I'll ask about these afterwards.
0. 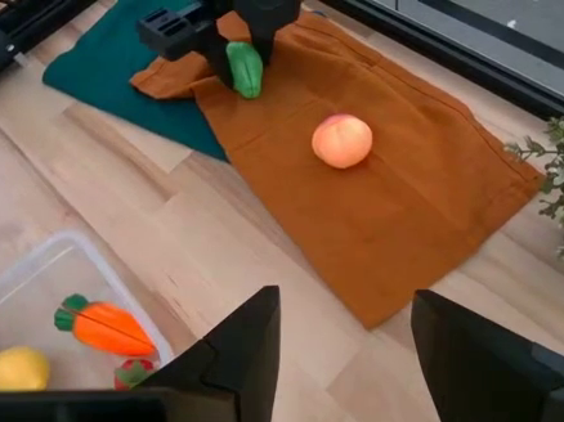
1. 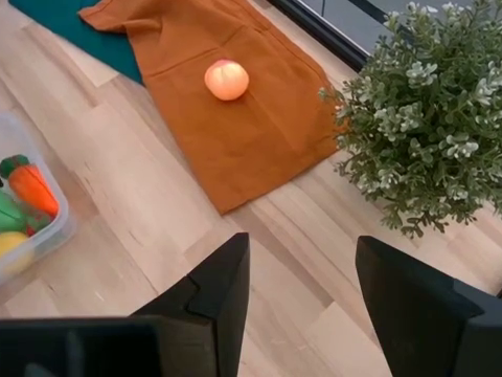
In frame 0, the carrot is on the left.
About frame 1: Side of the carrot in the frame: left.
